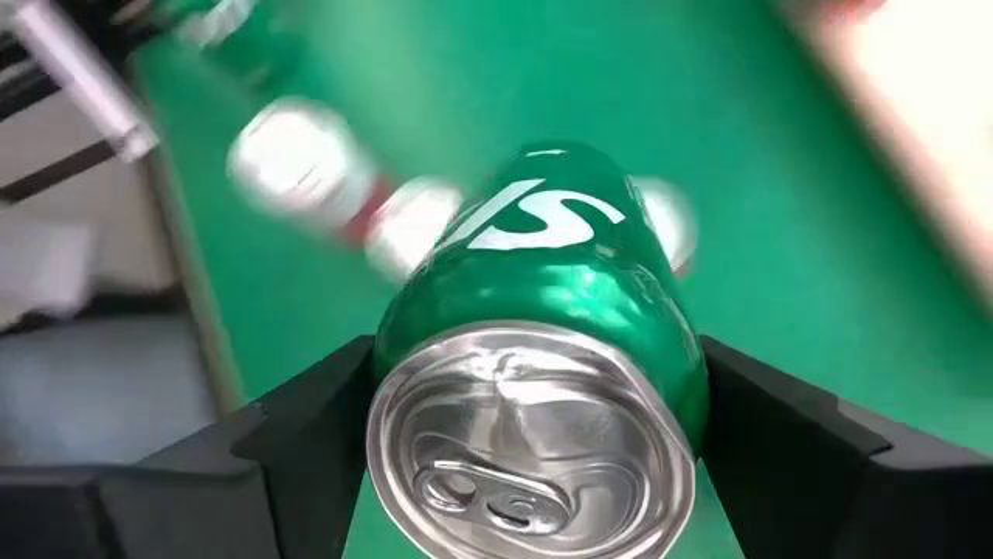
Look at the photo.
Q1. The distance from the gripper fingertips to the green aluminium drink can at pixel (534, 336) is what?
A1. Approximately 4 centimeters

